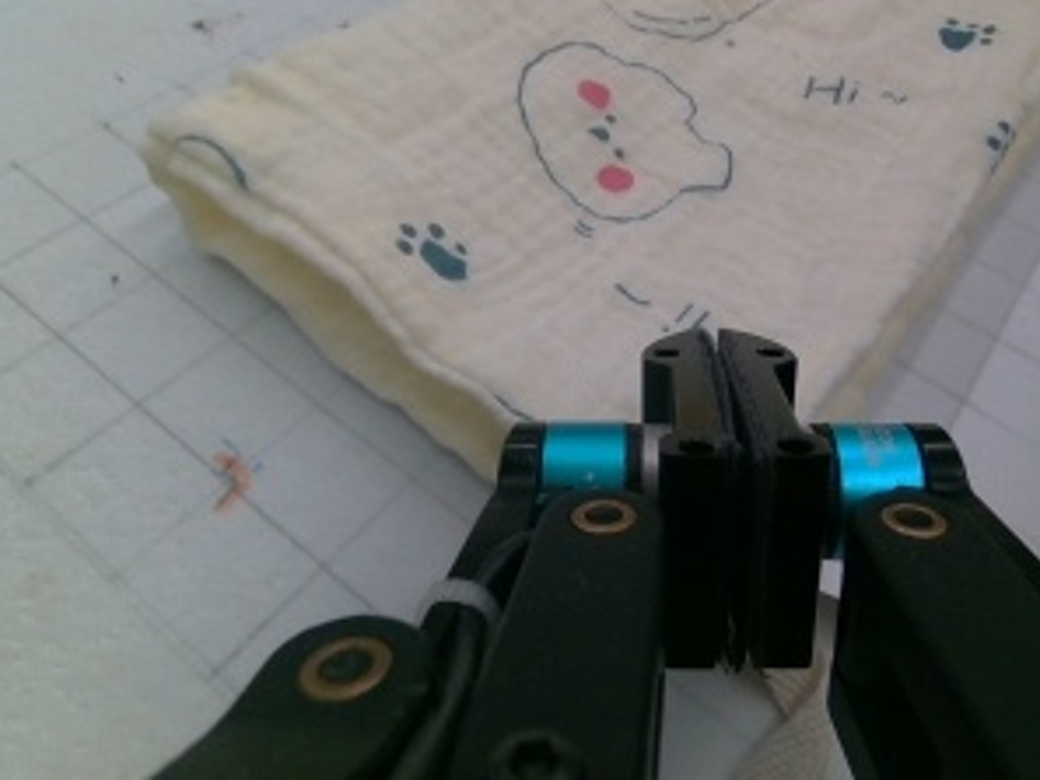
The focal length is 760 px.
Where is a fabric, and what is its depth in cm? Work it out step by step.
Position in the image: (660, 138)
Edges: (219, 253), (1033, 129)
Size in the image = sqrt((1033 - 219)^2 + (253 - 129)^2) = 823 px
Actual size ≈ 19.5 cm
Distance = focal length * actual size / size in the image = 760 * 19.5 / 823 = 18.0 cm
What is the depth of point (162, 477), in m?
0.126
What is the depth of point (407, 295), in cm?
13.5
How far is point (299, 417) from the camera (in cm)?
13.6
